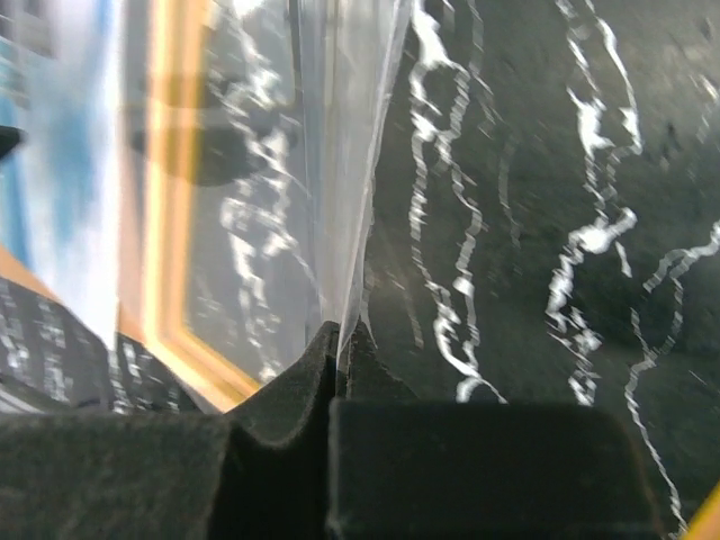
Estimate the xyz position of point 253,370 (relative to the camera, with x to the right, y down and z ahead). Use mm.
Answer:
(-68, 64, 311)

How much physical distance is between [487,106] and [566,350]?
0.100 metres

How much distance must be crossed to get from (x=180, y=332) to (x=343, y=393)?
0.924ft

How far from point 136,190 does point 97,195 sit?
56 millimetres

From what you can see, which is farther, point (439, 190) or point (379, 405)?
point (439, 190)

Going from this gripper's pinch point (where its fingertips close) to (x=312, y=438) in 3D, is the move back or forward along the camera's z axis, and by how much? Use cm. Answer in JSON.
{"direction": "back", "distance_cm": 10.9}

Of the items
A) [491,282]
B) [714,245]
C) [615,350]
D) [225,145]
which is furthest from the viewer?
[225,145]

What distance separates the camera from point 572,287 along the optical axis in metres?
0.183

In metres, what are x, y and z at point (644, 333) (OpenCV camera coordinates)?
(0.102, 0.023, 0.171)

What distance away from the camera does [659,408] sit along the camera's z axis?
174mm

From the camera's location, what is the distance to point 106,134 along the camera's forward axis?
34.3 centimetres

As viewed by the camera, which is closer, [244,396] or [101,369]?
[244,396]

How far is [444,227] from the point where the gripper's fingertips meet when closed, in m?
0.082

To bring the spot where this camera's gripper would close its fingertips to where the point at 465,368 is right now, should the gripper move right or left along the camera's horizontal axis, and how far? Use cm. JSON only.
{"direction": "right", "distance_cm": 5.3}

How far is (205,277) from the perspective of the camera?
1.046ft

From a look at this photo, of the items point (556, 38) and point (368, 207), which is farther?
point (368, 207)

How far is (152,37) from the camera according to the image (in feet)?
0.953

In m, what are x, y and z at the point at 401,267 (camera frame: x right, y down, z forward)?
(0.019, -0.001, 0.227)

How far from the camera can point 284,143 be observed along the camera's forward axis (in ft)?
0.828

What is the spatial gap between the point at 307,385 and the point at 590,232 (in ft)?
0.425

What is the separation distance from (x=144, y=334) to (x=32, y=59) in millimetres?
237

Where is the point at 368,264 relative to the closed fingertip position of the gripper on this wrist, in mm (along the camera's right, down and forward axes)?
(10, -22, 89)

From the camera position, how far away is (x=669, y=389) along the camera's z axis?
170 mm

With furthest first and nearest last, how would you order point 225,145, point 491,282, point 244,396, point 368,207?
point 244,396 → point 225,145 → point 368,207 → point 491,282

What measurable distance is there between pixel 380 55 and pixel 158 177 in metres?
0.179

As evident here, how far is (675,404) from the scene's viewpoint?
17.0 centimetres

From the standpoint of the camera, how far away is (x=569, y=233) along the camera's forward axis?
17.9 cm
